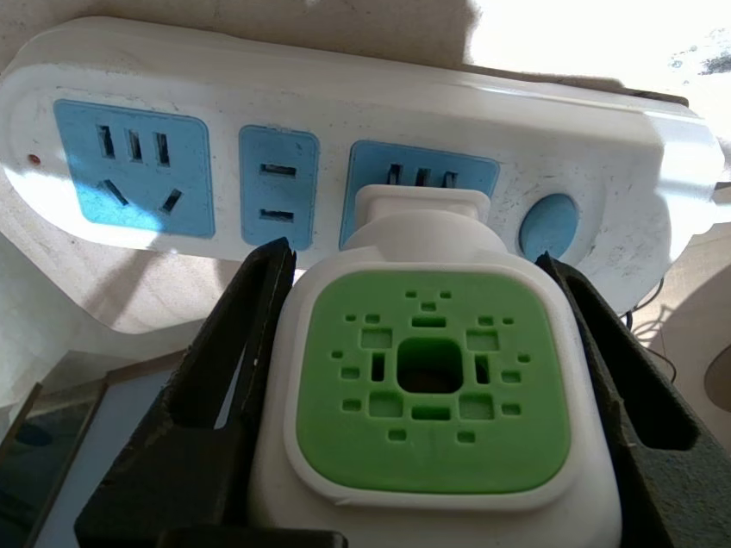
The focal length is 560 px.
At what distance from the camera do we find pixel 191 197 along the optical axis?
0.489 feet

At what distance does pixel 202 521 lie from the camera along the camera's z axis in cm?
6.6

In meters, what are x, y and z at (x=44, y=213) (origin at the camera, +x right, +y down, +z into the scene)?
(-0.091, -0.017, 0.157)

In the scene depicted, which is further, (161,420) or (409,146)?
(409,146)

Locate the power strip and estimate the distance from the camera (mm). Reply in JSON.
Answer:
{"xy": [329, 88], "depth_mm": 133}

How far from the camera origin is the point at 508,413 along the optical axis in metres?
0.077

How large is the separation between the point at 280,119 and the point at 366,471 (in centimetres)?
9.1

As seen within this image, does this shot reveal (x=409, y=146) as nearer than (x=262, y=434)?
No

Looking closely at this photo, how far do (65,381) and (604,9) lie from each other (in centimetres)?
182.3

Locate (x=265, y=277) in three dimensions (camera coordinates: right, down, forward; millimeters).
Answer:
(-20, 1, 113)

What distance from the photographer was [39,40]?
0.444ft

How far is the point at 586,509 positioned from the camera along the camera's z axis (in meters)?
0.069

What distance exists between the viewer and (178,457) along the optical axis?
0.074m

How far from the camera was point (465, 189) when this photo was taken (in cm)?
13.1

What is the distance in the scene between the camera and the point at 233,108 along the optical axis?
0.133m

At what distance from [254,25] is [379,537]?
0.411ft

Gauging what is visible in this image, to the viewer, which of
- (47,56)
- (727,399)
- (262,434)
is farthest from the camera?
(727,399)

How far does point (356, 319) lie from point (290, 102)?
0.220ft
